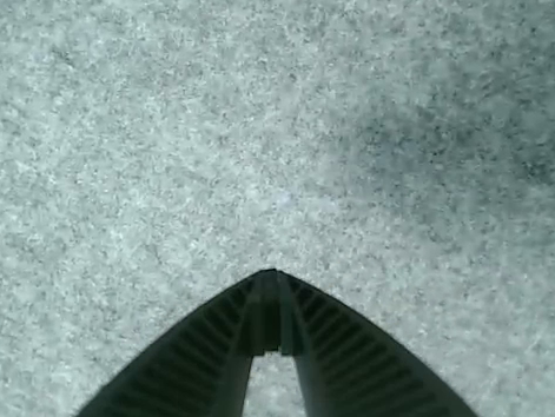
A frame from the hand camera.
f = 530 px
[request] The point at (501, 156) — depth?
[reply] about 163 millimetres
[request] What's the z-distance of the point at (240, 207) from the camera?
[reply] about 182 millimetres
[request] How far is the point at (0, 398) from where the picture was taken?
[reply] about 219 millimetres
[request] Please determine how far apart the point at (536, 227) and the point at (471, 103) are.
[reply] about 46 millimetres
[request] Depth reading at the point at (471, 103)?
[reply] about 160 millimetres
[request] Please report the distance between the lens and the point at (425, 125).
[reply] about 164 millimetres
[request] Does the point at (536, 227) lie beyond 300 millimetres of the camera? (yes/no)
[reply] no
